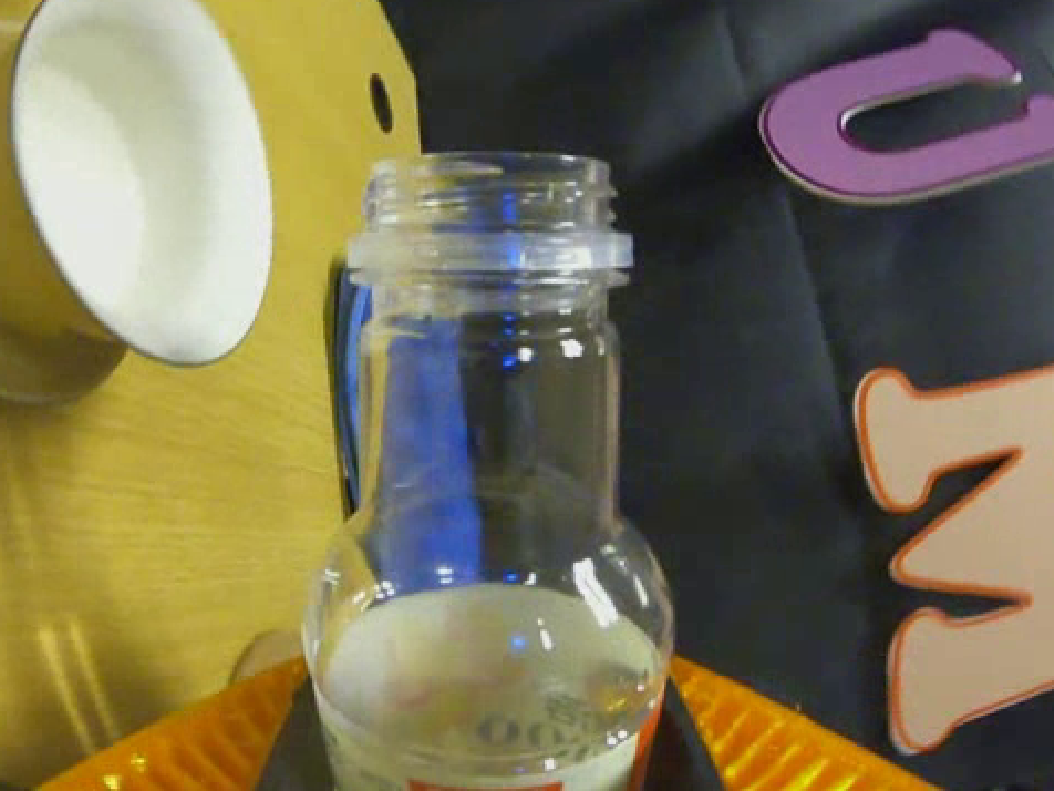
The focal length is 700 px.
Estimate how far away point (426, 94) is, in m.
0.709
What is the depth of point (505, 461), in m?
0.098
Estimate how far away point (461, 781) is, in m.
0.090
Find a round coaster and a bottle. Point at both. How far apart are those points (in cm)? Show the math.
Round coaster: at (25, 368), depth ≈ 14.1 cm
Bottle: at (488, 601), depth ≈ 9.7 cm
Difference in the image plane ≈ 12.0 cm
Depth difference = 14.1 - 9.7 = 4.4 cm
Total distance = √(difference in the image plane² + depth difference²) = √(12.0² + 4.4²) = 12.8 cm
